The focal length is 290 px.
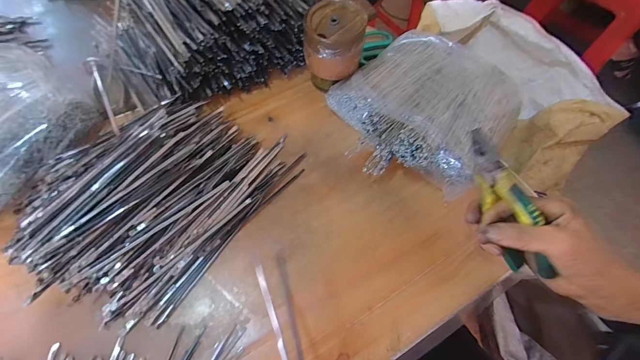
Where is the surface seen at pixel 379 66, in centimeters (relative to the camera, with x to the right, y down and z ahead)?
(8.7, -16.5, 42.5)

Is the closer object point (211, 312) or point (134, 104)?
point (211, 312)

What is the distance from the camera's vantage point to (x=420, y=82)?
1.363 feet

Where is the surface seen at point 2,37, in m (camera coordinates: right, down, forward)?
(-0.528, -0.238, 0.486)

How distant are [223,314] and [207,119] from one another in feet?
0.82

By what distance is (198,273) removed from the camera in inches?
13.54

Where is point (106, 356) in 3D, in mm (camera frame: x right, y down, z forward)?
(-227, 188, 311)

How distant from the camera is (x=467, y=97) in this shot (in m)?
0.39

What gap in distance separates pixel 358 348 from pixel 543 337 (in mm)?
785

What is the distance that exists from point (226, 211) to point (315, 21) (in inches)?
11.11

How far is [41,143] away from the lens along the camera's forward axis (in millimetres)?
377

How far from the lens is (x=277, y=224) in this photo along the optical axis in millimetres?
372

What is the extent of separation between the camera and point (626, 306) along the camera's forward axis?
255 millimetres

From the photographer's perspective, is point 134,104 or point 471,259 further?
point 134,104

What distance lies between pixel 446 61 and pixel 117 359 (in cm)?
54.8

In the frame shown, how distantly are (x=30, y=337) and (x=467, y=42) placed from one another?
768 millimetres

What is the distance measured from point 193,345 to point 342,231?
0.682 ft

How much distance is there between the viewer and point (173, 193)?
0.35 metres

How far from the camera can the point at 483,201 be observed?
30.3cm

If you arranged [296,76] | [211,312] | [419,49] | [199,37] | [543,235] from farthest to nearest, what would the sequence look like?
[296,76], [419,49], [199,37], [211,312], [543,235]

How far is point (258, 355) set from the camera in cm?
31.5

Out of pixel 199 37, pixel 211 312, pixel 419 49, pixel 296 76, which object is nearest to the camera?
pixel 211 312

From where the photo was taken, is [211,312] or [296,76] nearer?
[211,312]
